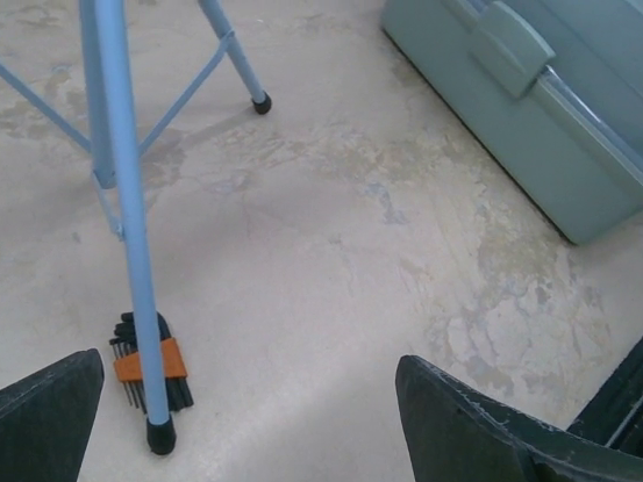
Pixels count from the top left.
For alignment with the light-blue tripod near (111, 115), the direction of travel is left.
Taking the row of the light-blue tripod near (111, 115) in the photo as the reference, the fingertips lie below it.
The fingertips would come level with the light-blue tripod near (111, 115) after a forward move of 5.8 in.
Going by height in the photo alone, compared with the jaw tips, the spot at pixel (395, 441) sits lower.
